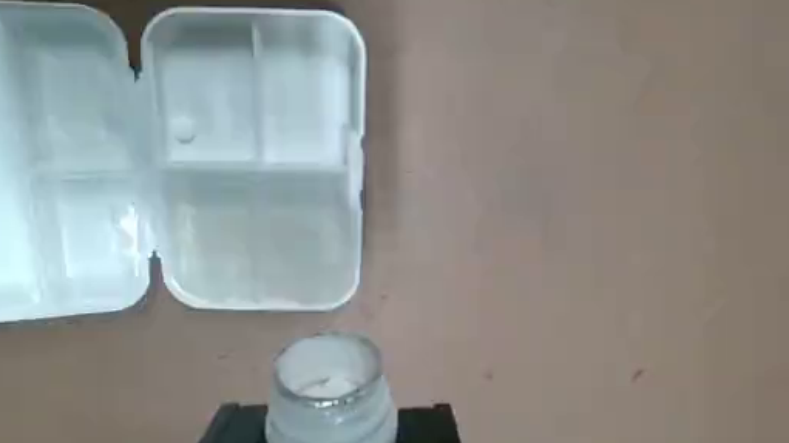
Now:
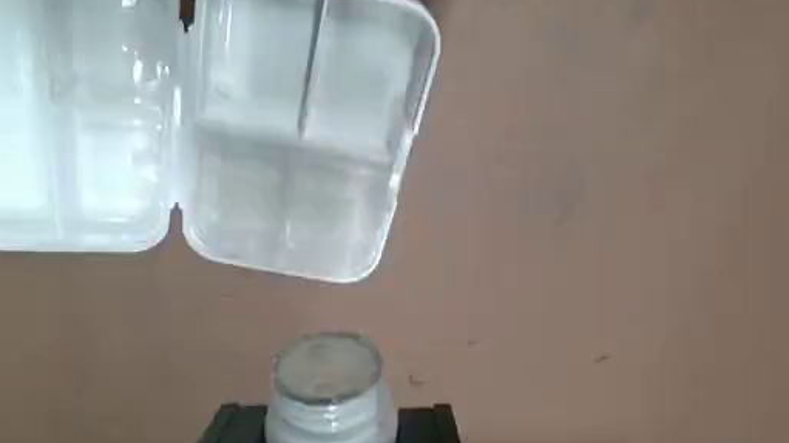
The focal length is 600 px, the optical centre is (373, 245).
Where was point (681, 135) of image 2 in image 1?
[632, 112]
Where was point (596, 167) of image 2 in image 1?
[559, 159]
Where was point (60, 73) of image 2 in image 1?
[34, 140]
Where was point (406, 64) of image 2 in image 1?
[343, 75]
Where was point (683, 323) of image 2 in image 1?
[708, 318]
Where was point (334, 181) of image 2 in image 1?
[298, 203]
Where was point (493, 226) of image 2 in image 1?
[474, 238]
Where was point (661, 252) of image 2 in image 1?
[656, 240]
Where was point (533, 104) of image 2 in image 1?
[477, 106]
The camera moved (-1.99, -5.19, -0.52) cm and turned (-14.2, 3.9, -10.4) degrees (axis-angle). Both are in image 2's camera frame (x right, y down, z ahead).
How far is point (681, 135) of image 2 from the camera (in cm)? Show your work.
In image 1: (632, 112)
Lens distortion: small
Without the rotation = (632, 112) rotated by (14.2, -3.9, 10.4) degrees = (638, 1)
Shift in y = 1 - 135 = -134 px
Pixels from centre = 1 - 245 = -244 px
Depth = (focal length × move down - pixels from centre × move ahead) / shift = (600 × (-5.19) - (-244) × (-0.52)) / (-134) = (-3114 - 126.88) / (-134) = -3240.88 / (-134) = 24.2 cm
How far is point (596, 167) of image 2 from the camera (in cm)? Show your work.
In image 1: (559, 159)
Lens distortion: small
Without the rotation = (559, 159) rotated by (14.2, -3.9, 10.4) degrees = (552, 37)
Shift in y = 37 - 167 = -130 px
Pixels from centre = 37 - 245 = -208 px
Depth = (focal length × move down - pixels from centre × move ahead) / shift = (600 × (-5.19) - (-208) × (-0.52)) / (-130) = (-3114 - 108.16) / (-130) = -3222.16 / (-130) = 24.8 cm
